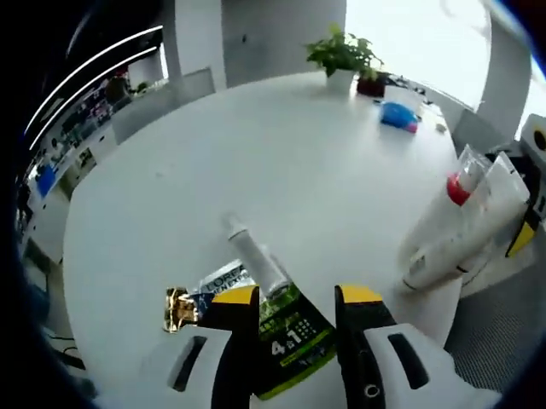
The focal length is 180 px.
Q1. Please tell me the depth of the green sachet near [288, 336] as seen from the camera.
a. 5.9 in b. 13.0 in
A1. a

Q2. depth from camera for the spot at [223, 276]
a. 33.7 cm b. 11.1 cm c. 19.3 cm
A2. c

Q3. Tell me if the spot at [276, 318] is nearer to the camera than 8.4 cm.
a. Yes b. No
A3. b

